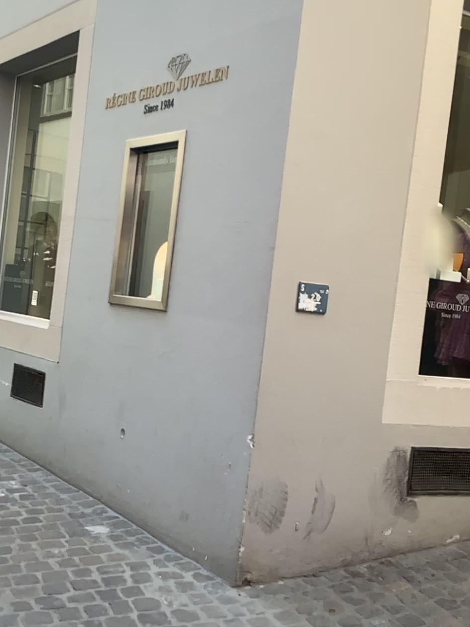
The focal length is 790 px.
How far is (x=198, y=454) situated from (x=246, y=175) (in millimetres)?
1185

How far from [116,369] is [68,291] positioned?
67 centimetres

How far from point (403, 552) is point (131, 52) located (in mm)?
2802

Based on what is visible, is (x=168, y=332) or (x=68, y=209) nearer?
(x=168, y=332)

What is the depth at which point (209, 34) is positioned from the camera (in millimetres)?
3542

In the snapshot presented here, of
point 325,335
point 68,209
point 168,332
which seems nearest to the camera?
point 325,335

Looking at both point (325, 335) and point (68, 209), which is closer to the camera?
point (325, 335)

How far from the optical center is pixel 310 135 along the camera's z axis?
3123mm

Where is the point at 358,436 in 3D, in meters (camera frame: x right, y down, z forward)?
(0.52, 0.52, 3.32)

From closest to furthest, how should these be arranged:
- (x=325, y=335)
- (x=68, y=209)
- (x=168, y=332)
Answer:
1. (x=325, y=335)
2. (x=168, y=332)
3. (x=68, y=209)

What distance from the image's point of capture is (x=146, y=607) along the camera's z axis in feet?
9.32

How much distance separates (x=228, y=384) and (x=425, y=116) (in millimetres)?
1430

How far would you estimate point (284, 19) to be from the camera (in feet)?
10.4

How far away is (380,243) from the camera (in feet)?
10.9

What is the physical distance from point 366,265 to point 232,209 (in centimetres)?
61

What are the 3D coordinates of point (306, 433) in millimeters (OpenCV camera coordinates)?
(290, 485, 3212)

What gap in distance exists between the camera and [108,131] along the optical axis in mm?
4247

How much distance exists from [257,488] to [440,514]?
98 centimetres

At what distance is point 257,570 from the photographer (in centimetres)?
316

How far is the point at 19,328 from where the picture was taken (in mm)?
4998

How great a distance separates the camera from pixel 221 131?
3.42 metres

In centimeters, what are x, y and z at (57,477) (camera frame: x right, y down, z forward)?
(-96, 89, 430)
